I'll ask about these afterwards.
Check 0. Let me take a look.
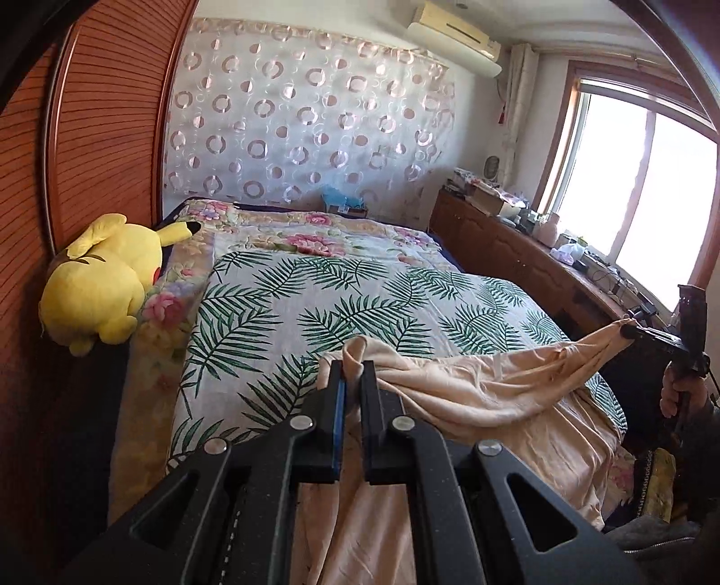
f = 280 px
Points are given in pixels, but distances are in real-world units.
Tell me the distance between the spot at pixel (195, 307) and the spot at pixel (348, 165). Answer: 1.67 m
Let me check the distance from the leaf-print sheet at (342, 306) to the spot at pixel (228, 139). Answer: 1.82 m
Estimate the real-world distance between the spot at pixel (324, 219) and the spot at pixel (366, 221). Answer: 0.24 m
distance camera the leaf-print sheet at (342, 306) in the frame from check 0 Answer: 0.35 m
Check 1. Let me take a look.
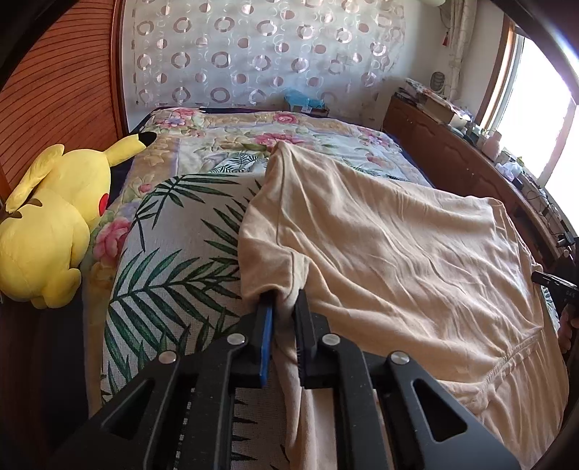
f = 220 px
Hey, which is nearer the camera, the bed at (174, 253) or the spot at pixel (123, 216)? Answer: the bed at (174, 253)
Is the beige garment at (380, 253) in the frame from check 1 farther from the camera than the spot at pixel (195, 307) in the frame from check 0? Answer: no
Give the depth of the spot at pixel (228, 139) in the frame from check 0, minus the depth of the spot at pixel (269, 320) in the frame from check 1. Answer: 1.43 m
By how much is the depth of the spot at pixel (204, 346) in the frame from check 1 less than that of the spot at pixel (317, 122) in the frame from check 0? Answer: 1.52 m
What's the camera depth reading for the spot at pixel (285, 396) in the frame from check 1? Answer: 0.09 m
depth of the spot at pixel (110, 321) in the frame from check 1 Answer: 0.09 m
